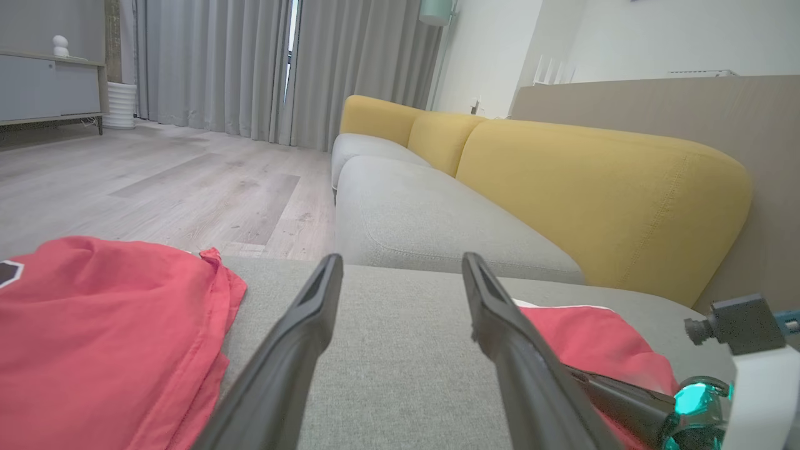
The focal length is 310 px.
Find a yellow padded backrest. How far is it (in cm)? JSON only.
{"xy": [634, 199], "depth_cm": 69.2}
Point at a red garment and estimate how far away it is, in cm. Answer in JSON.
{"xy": [117, 308], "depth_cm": 18.9}
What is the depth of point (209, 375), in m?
0.189
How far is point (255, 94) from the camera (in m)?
3.052
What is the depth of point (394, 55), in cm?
320.1
